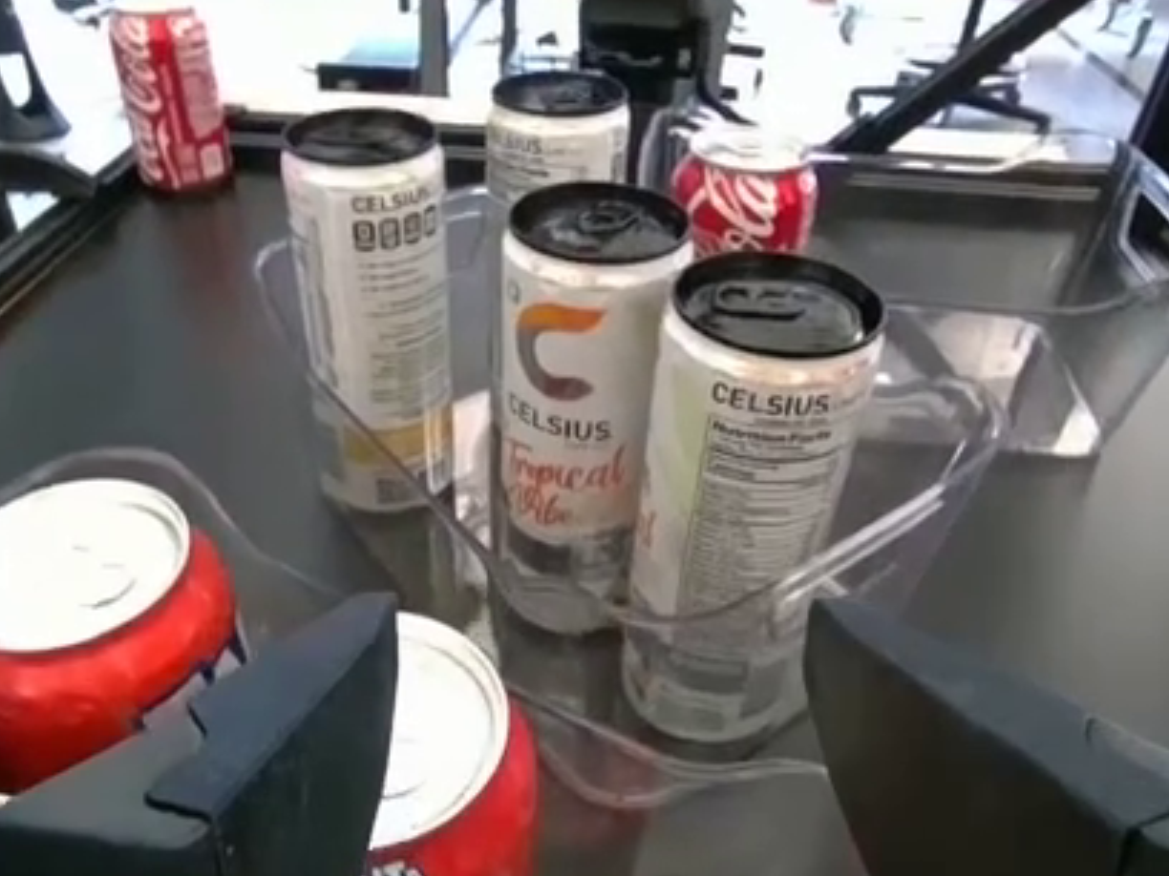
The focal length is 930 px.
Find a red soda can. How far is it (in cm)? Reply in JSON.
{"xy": [743, 184], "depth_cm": 39.8}
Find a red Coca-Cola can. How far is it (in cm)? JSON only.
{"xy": [156, 27], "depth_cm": 61.6}
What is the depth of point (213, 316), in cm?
55.1
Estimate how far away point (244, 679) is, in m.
0.08
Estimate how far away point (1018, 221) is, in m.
0.66
